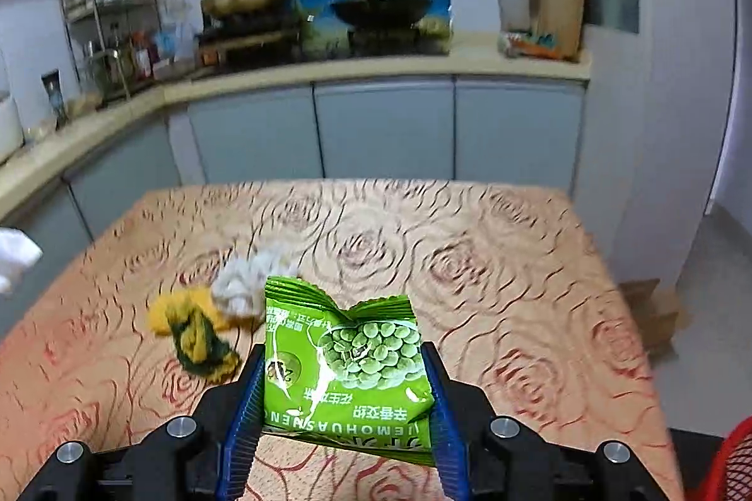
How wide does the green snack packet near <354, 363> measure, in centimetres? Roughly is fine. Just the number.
5
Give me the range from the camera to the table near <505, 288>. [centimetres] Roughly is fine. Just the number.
33
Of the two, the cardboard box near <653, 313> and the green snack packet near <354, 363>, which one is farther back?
cardboard box
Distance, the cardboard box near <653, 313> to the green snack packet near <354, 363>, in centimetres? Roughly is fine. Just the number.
110
